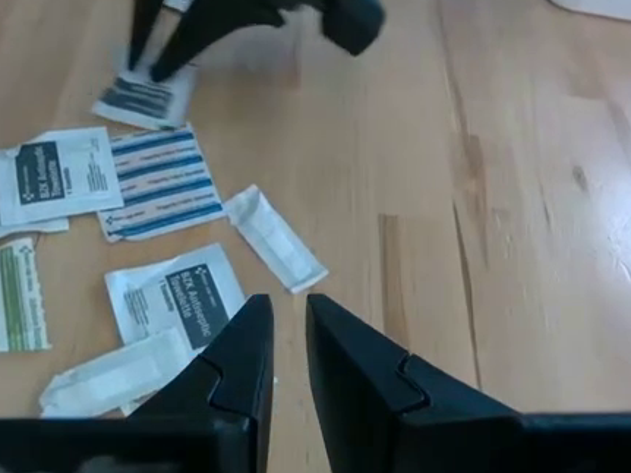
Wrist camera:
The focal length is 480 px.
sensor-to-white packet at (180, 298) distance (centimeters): 21.0
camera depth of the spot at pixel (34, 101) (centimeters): 23.8
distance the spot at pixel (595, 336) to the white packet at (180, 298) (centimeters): 20.5
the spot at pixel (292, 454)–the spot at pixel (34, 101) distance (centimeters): 21.8
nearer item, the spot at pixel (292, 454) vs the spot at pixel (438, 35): spot at pixel (292, 454)
